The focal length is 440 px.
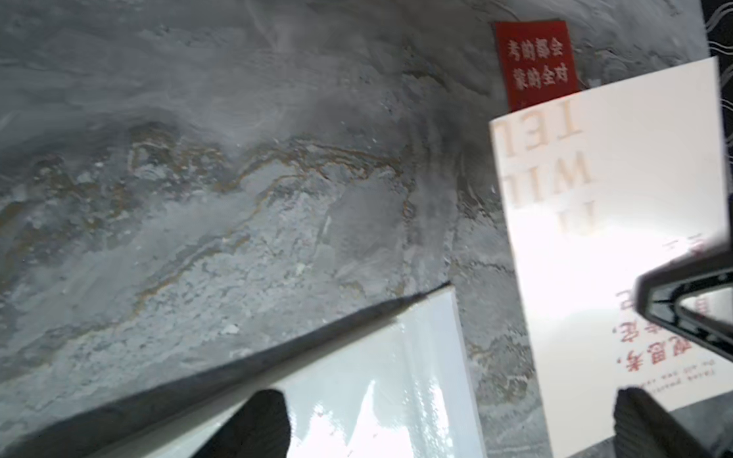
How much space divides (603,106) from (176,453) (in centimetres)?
21.0

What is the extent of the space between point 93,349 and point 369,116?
165mm

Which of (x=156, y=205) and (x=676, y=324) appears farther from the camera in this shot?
(x=156, y=205)

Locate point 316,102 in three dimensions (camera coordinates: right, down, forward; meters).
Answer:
(-0.027, -0.068, 0.256)

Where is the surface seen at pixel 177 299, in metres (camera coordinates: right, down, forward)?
(-0.082, 0.028, 0.226)

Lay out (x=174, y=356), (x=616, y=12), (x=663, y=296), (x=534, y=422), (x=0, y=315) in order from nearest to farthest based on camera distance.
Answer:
(x=663, y=296)
(x=0, y=315)
(x=174, y=356)
(x=534, y=422)
(x=616, y=12)

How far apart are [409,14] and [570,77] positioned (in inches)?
6.82

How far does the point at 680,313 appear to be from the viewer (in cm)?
16.7

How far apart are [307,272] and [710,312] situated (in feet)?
0.648

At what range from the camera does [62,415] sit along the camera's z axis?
0.210m

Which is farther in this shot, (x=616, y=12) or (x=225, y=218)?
(x=616, y=12)

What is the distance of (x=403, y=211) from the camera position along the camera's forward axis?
28.1 cm

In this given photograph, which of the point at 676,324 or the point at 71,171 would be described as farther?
the point at 71,171

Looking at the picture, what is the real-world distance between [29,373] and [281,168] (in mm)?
121

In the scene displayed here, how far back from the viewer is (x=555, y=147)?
0.153 metres

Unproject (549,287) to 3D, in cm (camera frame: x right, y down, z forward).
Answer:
(7.4, 2.2, 17.0)

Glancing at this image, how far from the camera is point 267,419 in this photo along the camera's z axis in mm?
99

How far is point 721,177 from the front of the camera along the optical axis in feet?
0.511

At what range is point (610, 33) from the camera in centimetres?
39.7

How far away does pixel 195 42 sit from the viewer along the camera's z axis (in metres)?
0.228

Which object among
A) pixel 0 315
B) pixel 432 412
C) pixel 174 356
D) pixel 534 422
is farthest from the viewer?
pixel 534 422

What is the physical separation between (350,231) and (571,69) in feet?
0.834

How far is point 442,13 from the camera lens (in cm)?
29.8
